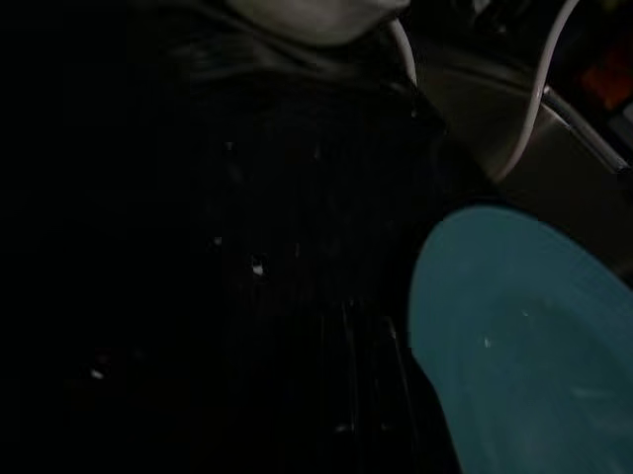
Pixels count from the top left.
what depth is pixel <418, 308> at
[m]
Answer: 0.12 m
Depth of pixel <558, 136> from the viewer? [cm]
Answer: 48 cm
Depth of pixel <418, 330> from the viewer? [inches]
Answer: 5 in
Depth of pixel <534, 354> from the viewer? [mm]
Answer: 163 mm
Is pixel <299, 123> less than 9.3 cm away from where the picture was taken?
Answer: no
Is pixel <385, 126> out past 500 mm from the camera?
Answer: no
